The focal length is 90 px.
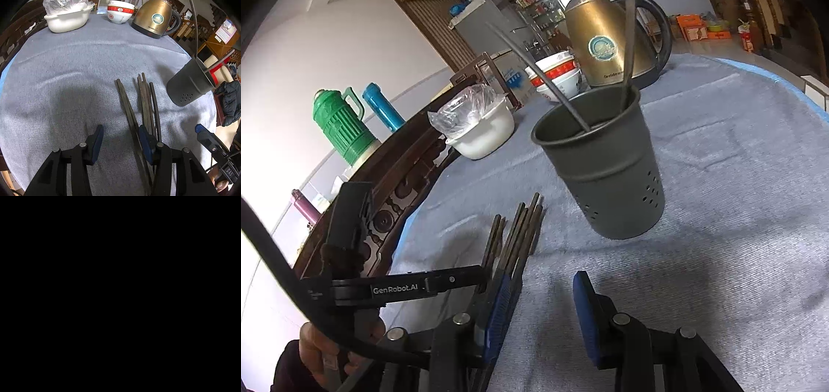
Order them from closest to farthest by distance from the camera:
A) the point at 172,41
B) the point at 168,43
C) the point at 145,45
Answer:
the point at 145,45 < the point at 168,43 < the point at 172,41

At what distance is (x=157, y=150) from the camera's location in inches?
2.86

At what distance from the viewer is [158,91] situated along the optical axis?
18.5 cm

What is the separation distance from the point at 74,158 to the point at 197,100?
0.34 m

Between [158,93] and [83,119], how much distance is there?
0.16 metres

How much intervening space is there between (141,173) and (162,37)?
1.881 ft

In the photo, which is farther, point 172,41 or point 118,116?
point 172,41

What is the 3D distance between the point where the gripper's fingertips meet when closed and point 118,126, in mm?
6

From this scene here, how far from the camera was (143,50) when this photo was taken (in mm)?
239

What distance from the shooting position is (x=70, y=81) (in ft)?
0.47

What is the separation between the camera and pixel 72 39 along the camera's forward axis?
7.56 inches

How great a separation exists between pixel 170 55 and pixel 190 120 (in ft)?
0.82

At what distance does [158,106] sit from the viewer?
0.559ft

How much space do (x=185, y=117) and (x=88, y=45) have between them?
303mm

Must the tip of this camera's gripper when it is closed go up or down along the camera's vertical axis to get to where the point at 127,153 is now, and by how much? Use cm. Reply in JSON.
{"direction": "down", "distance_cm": 3.9}

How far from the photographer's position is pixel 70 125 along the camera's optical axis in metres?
0.12

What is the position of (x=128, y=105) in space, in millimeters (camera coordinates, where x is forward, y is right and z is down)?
(148, 13, 3)

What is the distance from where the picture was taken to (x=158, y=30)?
0.28 meters

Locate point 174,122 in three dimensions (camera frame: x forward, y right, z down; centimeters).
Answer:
(16.6, 11.3, 3.8)

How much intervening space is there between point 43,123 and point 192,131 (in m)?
0.31

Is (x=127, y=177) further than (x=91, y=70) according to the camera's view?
No

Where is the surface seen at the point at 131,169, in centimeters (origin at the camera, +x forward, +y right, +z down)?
(11.3, 1.6, 9.9)

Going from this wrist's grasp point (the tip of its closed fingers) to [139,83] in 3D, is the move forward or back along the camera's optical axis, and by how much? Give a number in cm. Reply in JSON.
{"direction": "forward", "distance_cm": 4.2}

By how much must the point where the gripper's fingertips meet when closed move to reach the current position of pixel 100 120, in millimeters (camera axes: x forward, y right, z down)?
(1, -29, -9)

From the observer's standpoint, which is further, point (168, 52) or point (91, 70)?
point (168, 52)

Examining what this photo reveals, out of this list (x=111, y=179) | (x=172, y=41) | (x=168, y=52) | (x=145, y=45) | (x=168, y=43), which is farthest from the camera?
(x=172, y=41)

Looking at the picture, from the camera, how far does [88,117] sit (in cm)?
12.9
